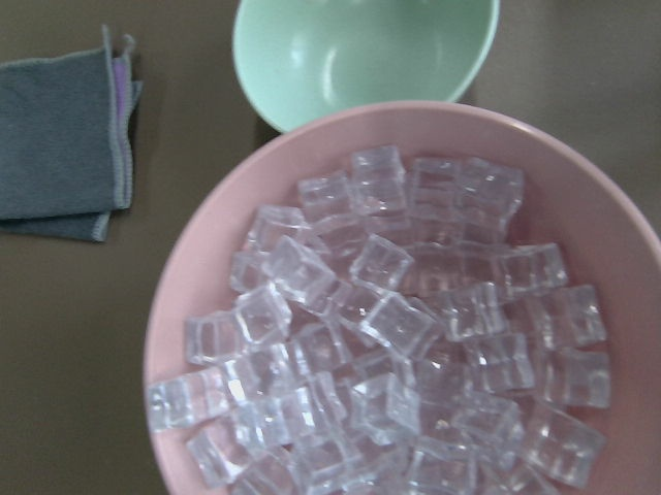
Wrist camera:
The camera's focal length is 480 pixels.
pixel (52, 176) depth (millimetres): 340
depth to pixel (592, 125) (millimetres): 258
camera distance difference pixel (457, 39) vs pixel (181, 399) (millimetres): 71
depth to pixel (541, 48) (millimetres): 271
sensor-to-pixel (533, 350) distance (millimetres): 212
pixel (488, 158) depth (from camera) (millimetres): 200
